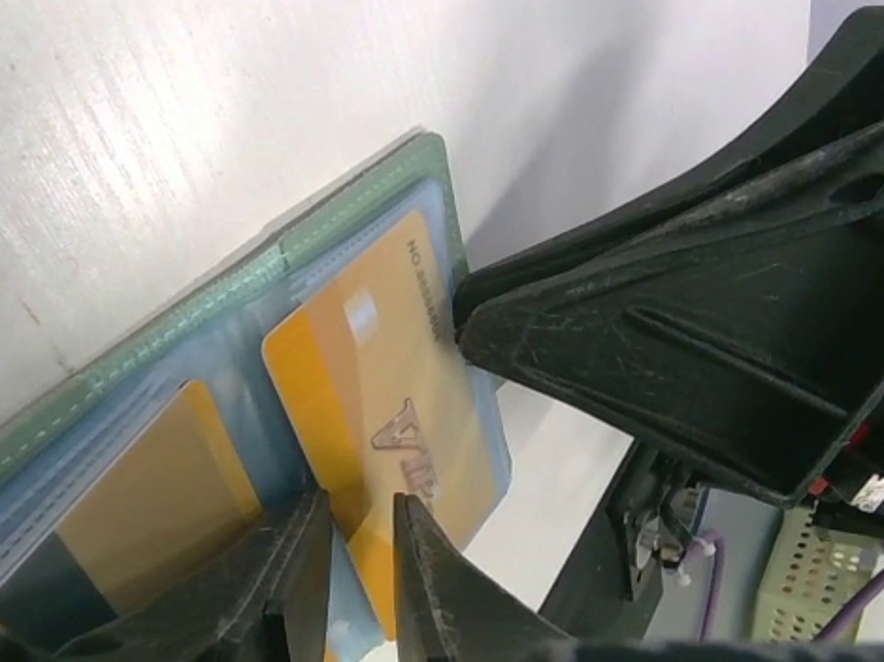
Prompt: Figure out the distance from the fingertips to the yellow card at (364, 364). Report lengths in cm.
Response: 2.6

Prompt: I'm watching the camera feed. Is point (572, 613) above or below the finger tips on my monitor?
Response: below

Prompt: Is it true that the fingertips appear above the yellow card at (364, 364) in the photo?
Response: no

